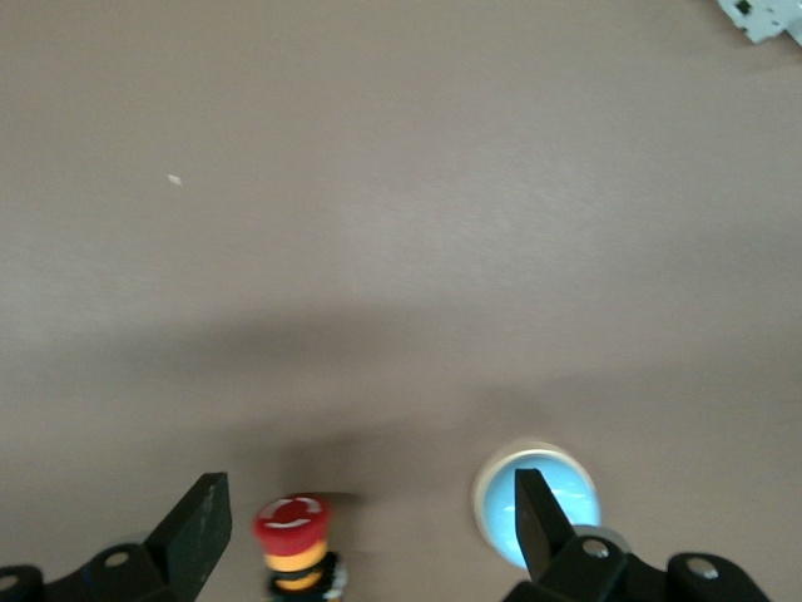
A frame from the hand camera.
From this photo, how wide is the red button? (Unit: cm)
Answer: 3.6
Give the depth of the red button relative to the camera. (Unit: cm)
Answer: 24.1
